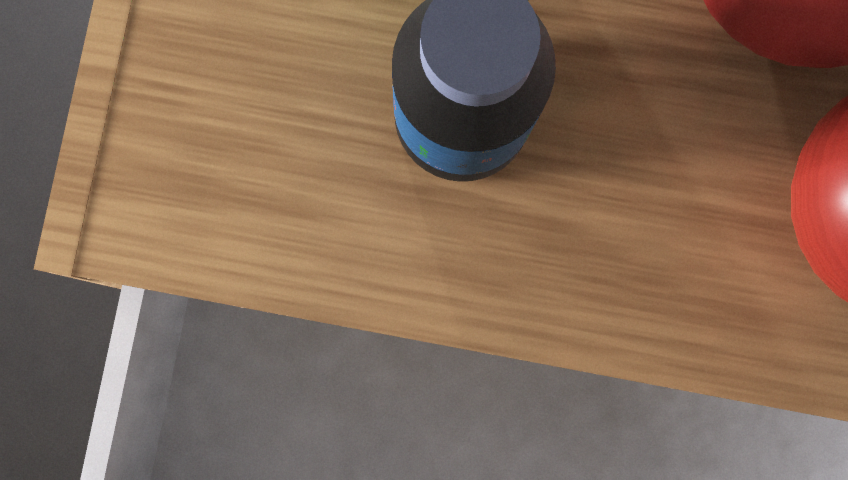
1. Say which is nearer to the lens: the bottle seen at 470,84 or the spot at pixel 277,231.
the bottle seen at 470,84
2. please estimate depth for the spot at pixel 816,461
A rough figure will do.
19 in
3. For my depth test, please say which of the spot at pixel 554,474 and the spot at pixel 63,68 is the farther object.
the spot at pixel 63,68
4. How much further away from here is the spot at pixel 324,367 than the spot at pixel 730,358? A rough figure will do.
4 in
